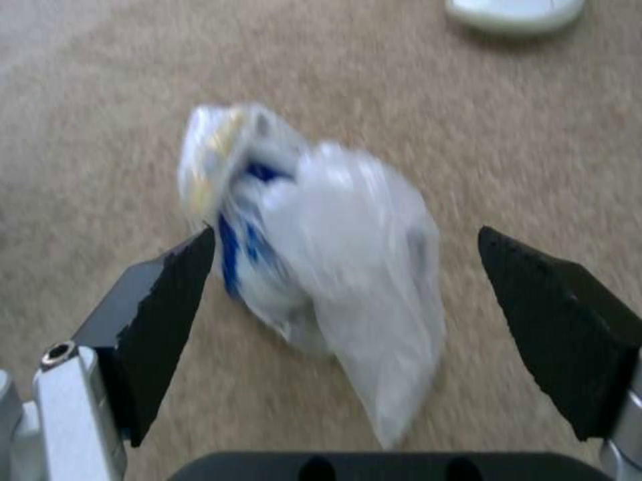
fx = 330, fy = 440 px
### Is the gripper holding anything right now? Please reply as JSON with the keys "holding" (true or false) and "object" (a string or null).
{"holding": false, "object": null}

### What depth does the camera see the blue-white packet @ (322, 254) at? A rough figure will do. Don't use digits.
Thirteen centimetres

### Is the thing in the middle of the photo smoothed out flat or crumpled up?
It is crumpled up.

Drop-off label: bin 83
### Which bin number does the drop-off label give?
Bin 83

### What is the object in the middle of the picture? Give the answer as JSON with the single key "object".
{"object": "plastic bag"}

